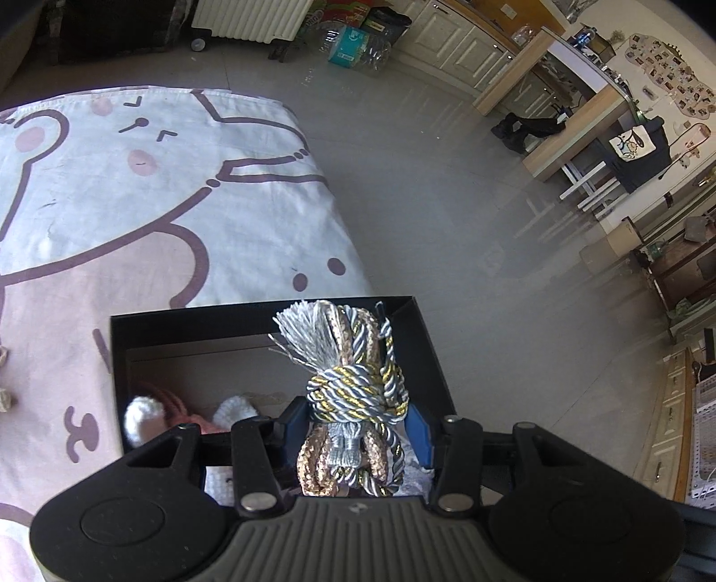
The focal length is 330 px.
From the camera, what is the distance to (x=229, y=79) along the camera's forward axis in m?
0.655

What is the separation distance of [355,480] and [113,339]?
0.131m

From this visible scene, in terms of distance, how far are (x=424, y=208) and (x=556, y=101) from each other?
2.349 metres

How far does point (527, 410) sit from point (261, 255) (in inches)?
24.16

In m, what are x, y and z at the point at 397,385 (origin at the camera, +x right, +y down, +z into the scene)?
(0.017, 0.024, 0.136)

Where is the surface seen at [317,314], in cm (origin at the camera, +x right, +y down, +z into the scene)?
(-1.7, -0.6, 13.9)

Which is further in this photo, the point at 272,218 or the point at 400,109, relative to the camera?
the point at 400,109

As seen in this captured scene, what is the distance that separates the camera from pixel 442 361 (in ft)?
1.846

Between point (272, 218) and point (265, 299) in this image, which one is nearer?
point (265, 299)

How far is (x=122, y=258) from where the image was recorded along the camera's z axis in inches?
8.23

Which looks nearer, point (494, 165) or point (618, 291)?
point (494, 165)

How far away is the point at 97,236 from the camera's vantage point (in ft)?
0.666

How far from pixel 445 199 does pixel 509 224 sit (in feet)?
0.975

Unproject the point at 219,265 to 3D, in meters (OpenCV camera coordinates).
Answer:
(-0.110, -0.050, 0.249)

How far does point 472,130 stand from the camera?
4.240 feet

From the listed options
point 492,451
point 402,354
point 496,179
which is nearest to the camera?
point 492,451

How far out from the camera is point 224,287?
0.244m

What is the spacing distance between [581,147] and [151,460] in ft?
6.333

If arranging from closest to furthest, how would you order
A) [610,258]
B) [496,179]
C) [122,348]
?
[122,348] < [496,179] < [610,258]

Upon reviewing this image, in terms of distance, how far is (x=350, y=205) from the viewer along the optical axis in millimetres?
621

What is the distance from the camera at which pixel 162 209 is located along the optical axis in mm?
243

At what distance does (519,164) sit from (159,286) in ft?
5.757

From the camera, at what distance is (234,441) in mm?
84
